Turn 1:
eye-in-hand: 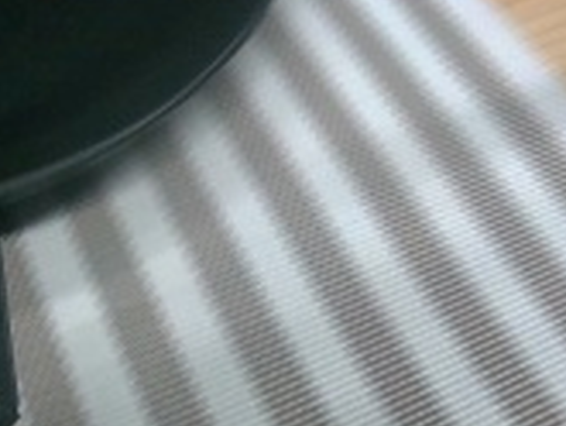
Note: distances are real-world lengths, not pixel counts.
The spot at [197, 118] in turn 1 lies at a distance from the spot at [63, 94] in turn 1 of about 34 mm.
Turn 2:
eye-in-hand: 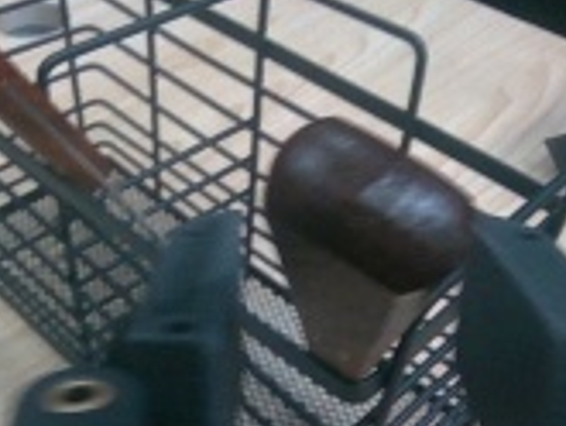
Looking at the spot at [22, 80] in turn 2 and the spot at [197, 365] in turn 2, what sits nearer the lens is the spot at [197, 365] in turn 2.
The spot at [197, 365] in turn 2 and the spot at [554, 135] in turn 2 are 394 mm apart.
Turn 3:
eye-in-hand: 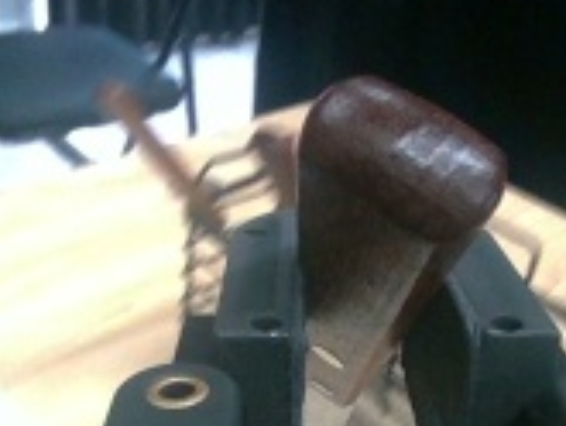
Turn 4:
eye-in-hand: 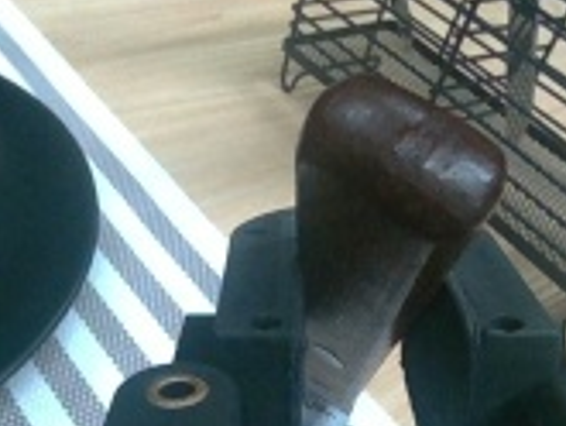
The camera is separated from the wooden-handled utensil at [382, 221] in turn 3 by 76 mm.
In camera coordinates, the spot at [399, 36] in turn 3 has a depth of 1705 mm.
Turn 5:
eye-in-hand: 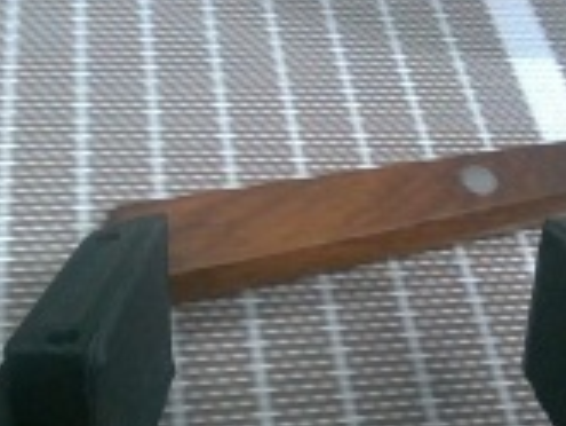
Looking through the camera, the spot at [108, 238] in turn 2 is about 172 mm away.
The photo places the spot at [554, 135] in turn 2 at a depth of 428 mm.
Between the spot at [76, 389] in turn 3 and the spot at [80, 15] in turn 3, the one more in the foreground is the spot at [76, 389] in turn 3.
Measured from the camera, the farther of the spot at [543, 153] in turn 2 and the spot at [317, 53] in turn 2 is the spot at [317, 53] in turn 2.
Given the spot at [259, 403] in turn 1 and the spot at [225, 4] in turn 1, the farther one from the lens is the spot at [225, 4] in turn 1.
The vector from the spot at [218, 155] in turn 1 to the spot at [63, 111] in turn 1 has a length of 39 mm.
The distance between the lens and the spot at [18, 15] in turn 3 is 2029 mm.
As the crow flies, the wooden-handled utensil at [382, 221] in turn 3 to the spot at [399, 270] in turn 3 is 7 mm.
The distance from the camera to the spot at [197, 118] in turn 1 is 196 mm.
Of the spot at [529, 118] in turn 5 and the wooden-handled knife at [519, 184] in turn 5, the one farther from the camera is the spot at [529, 118] in turn 5.
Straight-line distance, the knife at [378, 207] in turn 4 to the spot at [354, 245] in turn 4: 8 mm.
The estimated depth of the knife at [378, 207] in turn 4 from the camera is 75 mm.
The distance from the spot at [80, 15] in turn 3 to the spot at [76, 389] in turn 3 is 2179 mm.
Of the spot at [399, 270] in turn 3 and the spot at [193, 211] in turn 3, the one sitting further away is the spot at [193, 211] in turn 3.
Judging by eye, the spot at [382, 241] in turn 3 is 79 mm from the camera.
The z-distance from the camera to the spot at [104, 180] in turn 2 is 178 mm.
